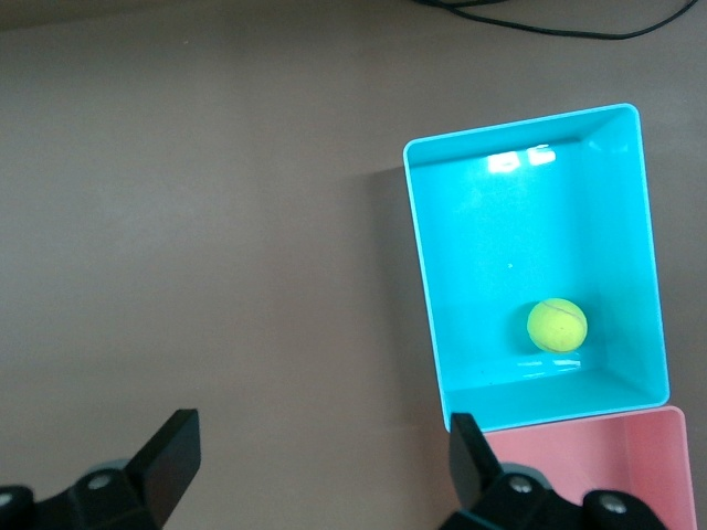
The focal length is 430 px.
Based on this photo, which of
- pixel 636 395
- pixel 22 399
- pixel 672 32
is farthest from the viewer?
pixel 22 399

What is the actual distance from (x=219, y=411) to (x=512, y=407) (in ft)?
1.23

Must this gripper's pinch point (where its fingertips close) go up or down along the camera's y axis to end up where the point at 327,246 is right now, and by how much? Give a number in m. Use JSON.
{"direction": "up", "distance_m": 0.085}

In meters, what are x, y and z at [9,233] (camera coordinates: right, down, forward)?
(-0.461, -0.044, 0.563)

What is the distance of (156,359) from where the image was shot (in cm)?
57.0

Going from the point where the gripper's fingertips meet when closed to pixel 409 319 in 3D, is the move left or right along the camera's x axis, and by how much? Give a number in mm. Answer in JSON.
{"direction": "right", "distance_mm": 79}

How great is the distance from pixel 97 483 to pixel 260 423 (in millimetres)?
497

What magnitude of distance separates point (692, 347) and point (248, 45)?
0.68m

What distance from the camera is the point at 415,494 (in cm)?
57.3

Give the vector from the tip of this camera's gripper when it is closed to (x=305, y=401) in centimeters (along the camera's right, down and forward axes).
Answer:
(-5.7, 11.9, 40.4)

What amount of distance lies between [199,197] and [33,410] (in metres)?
0.38

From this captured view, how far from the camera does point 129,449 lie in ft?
1.91

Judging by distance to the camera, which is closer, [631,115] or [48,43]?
[631,115]

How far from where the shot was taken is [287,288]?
0.56 metres

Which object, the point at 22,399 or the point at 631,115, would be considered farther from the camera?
the point at 22,399

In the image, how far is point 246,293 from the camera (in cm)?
55.8

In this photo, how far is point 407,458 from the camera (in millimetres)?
570

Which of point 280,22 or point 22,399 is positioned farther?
point 22,399

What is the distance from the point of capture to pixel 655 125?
0.52m

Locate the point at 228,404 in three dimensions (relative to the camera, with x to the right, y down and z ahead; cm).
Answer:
(-17.2, 18.5, 57.1)

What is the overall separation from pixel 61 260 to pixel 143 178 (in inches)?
6.19

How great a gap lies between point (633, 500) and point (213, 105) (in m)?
0.57

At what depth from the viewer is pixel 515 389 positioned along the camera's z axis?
54.0cm

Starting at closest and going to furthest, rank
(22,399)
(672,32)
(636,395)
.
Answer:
(636,395), (672,32), (22,399)

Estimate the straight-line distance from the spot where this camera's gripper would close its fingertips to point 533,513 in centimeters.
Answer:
8.5

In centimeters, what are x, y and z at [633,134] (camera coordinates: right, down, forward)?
(28.6, -13.7, 43.6)

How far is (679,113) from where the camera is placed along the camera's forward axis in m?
0.52
